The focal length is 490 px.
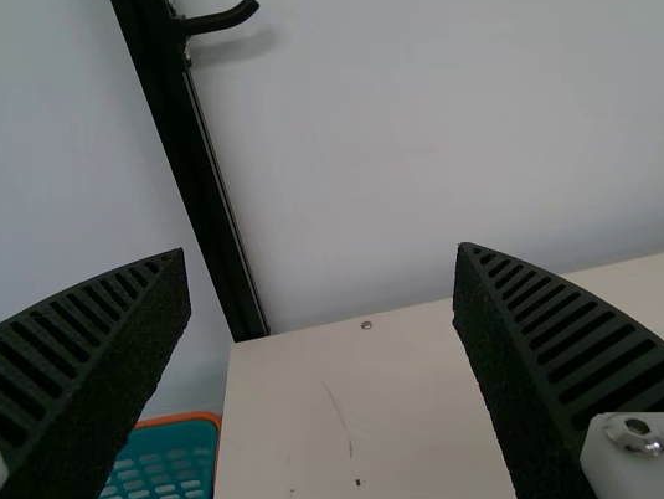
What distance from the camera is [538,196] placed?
592 mm

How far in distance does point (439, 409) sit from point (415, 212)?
23.4cm

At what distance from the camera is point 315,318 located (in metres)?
0.646

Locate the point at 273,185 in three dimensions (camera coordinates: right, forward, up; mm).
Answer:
(-66, 555, 72)

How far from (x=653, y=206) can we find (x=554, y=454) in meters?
0.669

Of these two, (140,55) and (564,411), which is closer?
(564,411)

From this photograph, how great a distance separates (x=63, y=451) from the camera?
0.264 feet

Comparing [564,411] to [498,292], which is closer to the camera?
[564,411]

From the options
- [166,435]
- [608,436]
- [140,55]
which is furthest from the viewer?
[166,435]

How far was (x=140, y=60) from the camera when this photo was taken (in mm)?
444

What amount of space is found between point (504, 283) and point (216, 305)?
0.551 metres

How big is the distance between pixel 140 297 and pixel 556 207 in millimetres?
595

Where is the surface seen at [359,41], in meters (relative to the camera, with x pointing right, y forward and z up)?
(0.028, 0.490, 0.210)

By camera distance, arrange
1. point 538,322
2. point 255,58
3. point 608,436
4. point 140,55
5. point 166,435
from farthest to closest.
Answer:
point 166,435, point 255,58, point 140,55, point 538,322, point 608,436

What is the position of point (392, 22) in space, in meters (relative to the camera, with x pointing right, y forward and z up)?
(0.061, 0.484, 0.227)

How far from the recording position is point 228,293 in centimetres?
56.3

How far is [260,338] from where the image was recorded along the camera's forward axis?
0.597m

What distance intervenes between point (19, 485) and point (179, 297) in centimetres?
6.5

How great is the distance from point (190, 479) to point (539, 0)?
0.673m

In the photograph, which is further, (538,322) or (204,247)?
(204,247)

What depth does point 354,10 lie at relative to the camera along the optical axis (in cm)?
47.6

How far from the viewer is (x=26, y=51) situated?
46.6 centimetres

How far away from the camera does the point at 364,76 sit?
1.660 ft
